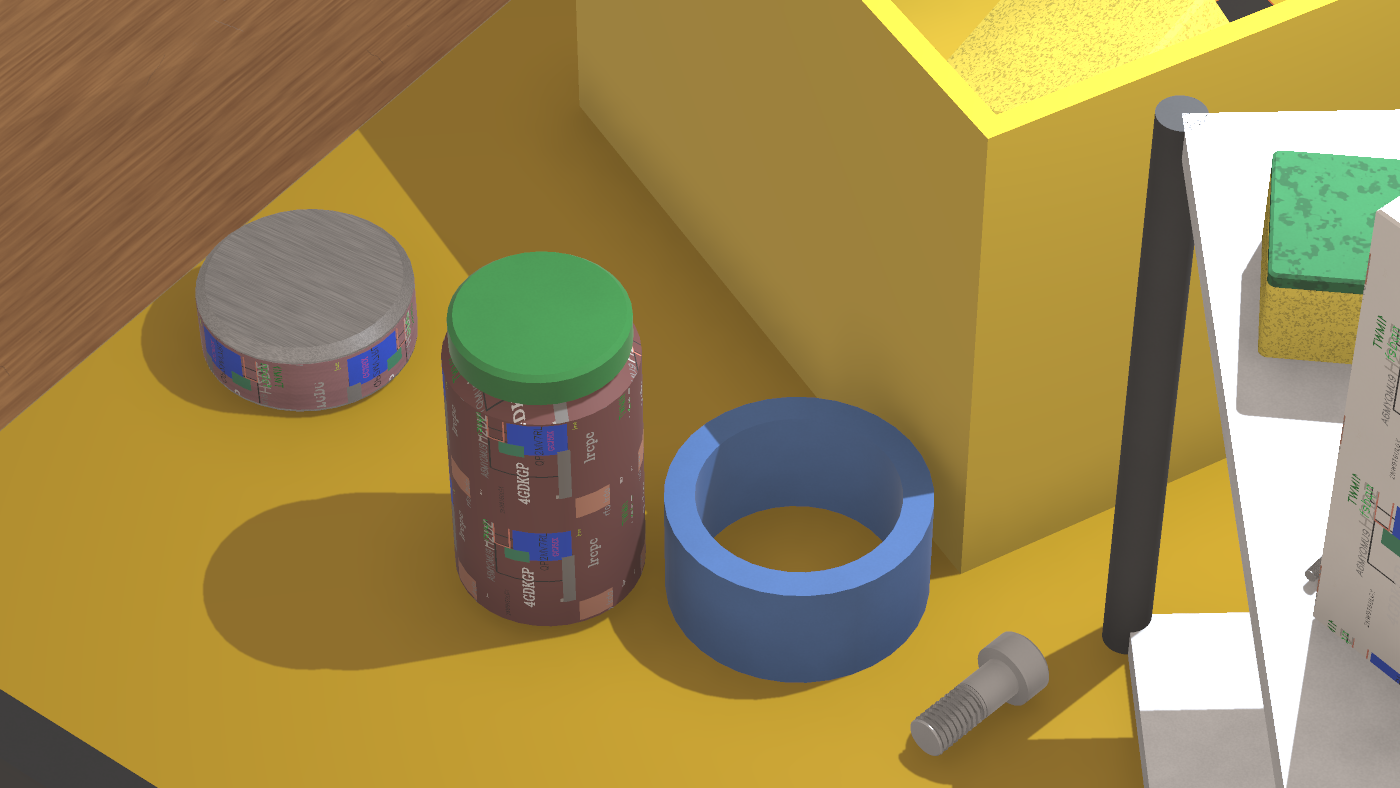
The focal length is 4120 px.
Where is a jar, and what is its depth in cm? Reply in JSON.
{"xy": [545, 438], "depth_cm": 144.2}
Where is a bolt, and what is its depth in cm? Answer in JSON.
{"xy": [983, 692], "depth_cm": 147.4}
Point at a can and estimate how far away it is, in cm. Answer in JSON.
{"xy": [307, 310], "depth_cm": 158.7}
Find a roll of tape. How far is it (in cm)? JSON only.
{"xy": [807, 473], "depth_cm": 154.9}
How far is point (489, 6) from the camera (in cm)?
301.9
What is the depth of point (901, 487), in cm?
150.6
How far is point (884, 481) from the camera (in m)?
1.527
